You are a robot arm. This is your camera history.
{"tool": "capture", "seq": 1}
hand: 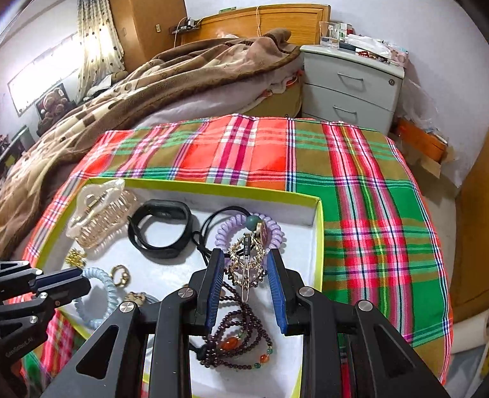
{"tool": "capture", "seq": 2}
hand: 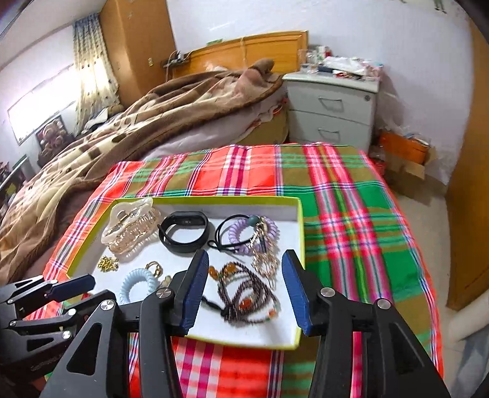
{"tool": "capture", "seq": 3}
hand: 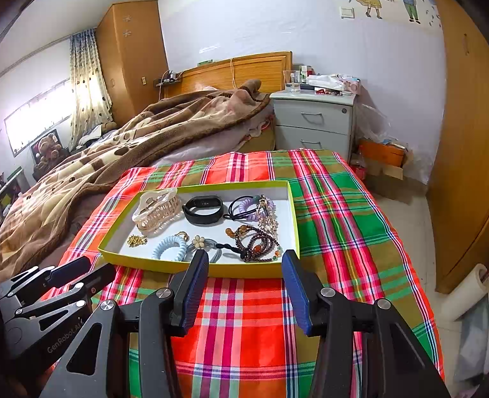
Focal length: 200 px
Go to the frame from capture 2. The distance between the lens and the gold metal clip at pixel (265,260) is 19cm.
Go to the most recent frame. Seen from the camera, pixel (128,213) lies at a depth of 31cm.
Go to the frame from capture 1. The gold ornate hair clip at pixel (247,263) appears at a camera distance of 13cm.
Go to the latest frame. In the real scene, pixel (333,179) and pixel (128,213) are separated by 38cm, point to point.
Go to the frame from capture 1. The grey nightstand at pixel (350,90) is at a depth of 57cm.
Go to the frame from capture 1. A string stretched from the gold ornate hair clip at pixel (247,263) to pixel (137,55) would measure 219cm.
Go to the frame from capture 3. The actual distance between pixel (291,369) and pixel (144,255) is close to 24cm.
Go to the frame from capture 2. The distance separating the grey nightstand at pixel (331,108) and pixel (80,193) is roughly 93cm.
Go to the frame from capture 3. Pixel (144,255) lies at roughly 25cm from the camera.
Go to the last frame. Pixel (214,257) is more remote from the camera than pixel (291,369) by 11cm.
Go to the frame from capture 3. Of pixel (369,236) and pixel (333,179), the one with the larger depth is pixel (333,179).
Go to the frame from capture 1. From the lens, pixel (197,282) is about 9cm away.
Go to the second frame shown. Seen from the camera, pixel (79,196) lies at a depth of 41cm.
